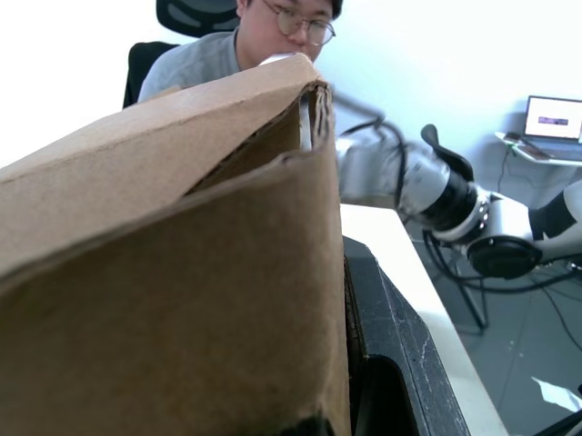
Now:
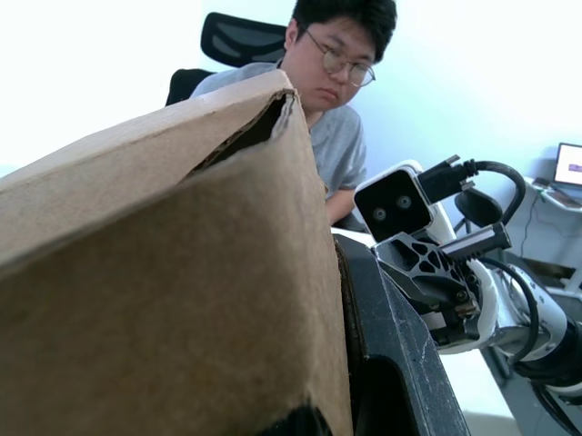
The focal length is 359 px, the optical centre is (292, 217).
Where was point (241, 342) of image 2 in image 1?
moved
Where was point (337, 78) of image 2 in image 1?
[296, 39]
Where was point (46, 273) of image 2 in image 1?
on the gripper
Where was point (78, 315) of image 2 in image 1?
on the gripper
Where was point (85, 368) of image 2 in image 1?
on the gripper
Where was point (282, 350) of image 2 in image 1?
moved
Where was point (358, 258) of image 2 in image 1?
on the gripper
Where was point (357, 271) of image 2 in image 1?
on the gripper
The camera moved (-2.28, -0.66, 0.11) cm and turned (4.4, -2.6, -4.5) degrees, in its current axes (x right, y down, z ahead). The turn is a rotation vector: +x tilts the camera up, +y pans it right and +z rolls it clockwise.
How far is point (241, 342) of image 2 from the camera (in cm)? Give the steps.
In image 1: it moved, so can't triangulate
Depth ~ 5.2 cm
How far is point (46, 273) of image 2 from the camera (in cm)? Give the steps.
In image 1: it moves with the camera, so can't triangulate
Depth ~ 5.0 cm
